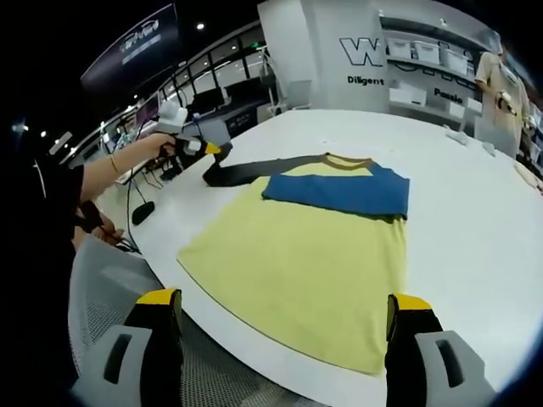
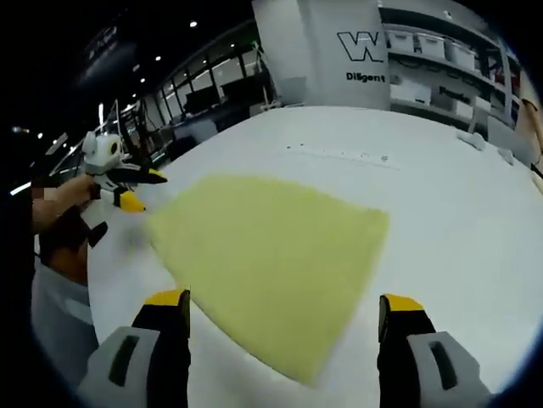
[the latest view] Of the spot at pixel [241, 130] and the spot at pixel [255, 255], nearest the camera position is the spot at pixel [255, 255].
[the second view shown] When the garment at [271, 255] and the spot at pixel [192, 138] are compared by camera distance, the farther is the spot at pixel [192, 138].
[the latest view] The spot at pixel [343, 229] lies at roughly 20 cm from the camera.
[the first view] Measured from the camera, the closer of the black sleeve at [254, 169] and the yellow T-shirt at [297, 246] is the yellow T-shirt.
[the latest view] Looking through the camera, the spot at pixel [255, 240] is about 22 cm away.
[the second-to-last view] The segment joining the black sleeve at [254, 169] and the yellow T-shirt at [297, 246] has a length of 29 cm.
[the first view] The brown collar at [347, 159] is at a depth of 43 cm.
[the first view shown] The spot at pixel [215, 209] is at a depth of 39 cm.
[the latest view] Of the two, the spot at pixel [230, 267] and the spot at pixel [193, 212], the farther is the spot at pixel [193, 212].
